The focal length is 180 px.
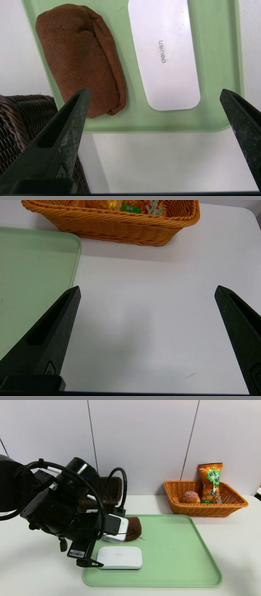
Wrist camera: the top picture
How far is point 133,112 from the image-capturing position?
0.24 meters

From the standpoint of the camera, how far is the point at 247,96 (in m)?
0.18

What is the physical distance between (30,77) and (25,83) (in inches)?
0.86

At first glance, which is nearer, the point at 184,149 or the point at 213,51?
the point at 213,51

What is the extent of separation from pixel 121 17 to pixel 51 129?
17.4 centimetres

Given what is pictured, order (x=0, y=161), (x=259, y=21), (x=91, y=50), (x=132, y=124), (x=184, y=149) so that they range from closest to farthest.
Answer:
1. (x=259, y=21)
2. (x=91, y=50)
3. (x=184, y=149)
4. (x=132, y=124)
5. (x=0, y=161)

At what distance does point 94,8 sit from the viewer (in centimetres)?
22.6

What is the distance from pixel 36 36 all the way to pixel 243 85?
11.28 inches

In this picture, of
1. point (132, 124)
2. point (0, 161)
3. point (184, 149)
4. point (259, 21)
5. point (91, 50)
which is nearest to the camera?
point (259, 21)

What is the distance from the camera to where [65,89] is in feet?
0.66

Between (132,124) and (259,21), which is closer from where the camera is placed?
(259,21)

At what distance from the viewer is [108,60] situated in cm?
21.6

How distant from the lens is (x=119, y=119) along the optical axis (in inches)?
10.19

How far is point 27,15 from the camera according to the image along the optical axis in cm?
26.8

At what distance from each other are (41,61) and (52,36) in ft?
0.36

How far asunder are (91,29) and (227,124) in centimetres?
19.4

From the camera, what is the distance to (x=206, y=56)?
0.18 m

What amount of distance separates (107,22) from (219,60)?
142mm

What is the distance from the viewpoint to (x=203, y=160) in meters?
0.22

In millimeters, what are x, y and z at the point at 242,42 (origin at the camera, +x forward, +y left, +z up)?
(168, -113, 56)

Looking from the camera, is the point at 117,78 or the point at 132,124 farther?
the point at 132,124

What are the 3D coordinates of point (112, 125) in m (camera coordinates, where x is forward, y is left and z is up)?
(0.267, 0.026, -0.041)

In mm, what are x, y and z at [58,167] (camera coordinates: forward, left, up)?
(73, 29, -28)
